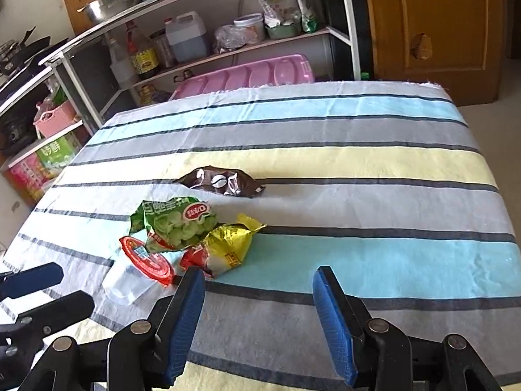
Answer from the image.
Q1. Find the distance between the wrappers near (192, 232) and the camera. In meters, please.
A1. It's 0.200m away.

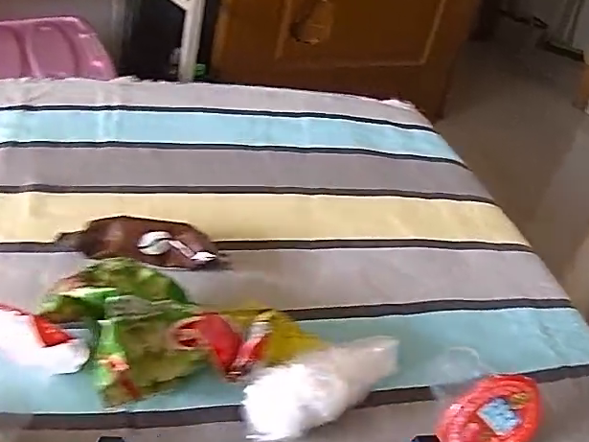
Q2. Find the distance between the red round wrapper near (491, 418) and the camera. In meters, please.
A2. It's 0.222m away.

